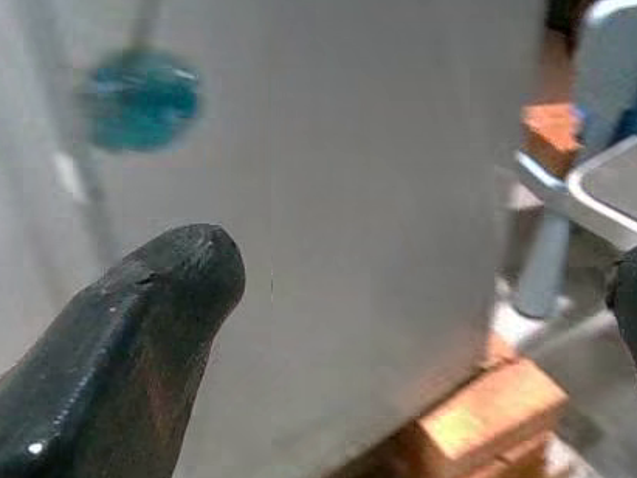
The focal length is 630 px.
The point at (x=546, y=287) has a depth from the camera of 116.3 centimetres.
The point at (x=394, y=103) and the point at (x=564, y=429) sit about 73.8 centimetres from each other.
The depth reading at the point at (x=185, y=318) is 8.4 centimetres.
